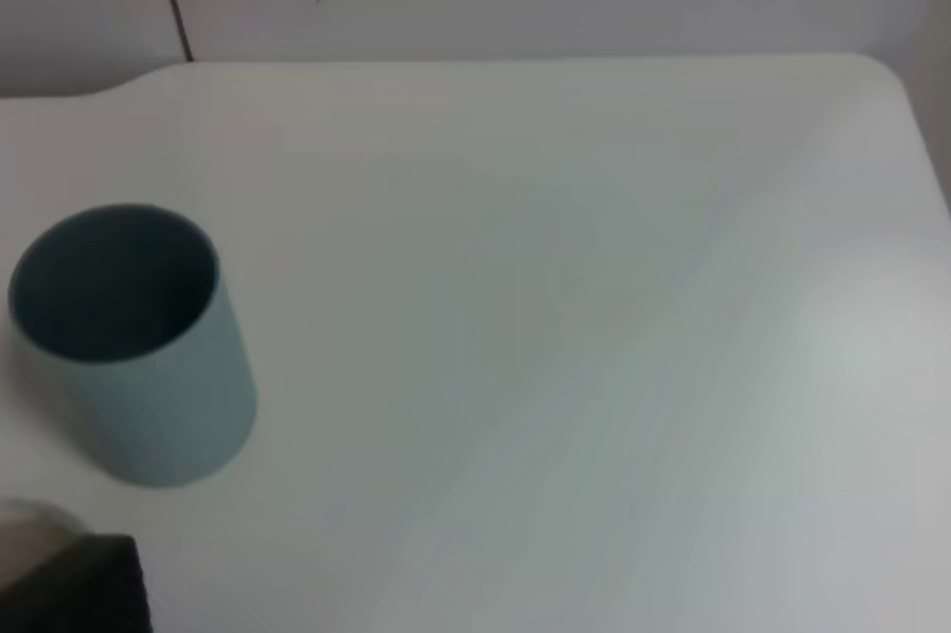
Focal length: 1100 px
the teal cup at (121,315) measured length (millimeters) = 112
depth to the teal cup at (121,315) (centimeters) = 42.7
